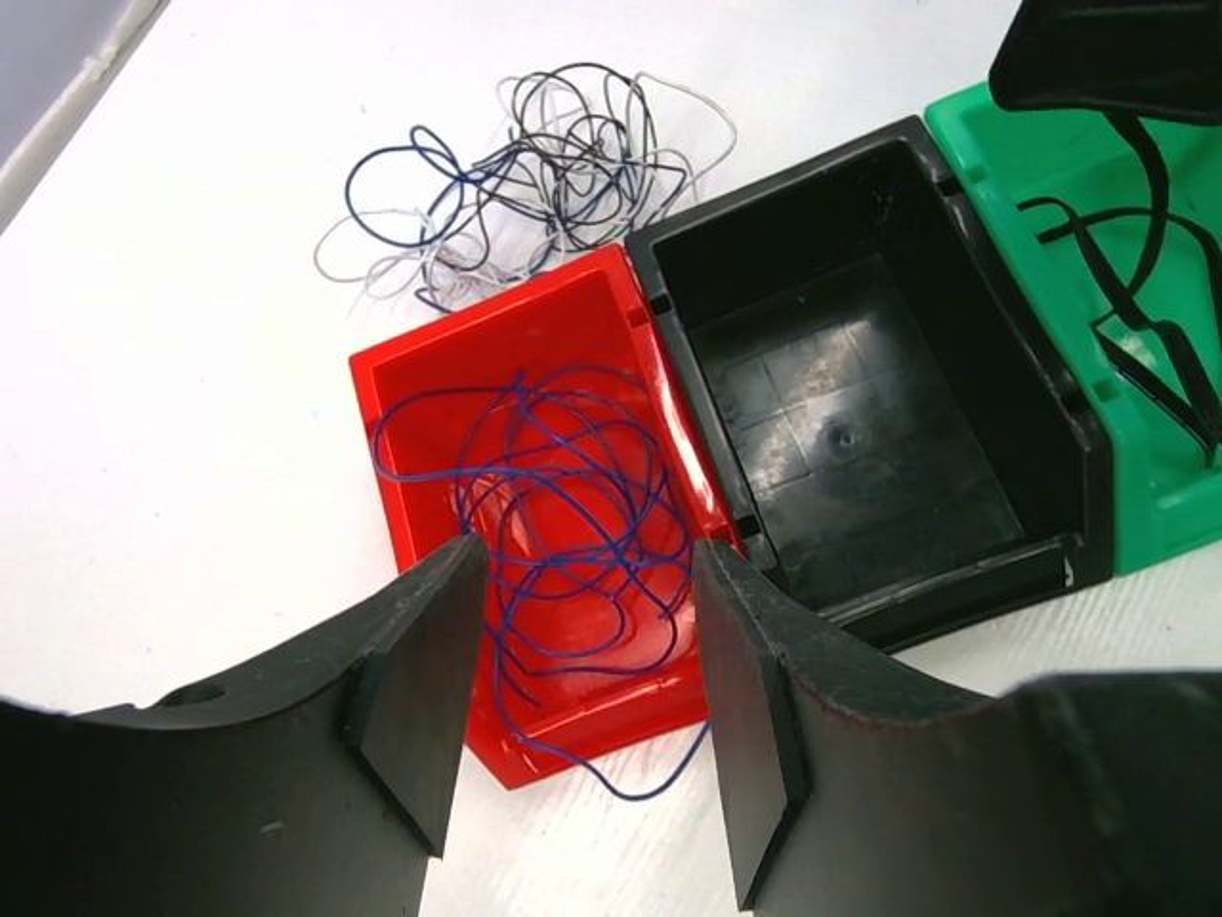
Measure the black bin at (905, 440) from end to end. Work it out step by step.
True span ≈ 17.7 cm
Endpoints: (792, 169), (977, 617)
Apparent span = √((977 − 792)² + (617 − 169)²) = 485 px
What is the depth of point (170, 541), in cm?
39.0
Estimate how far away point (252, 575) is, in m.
0.374
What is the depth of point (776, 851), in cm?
7.6
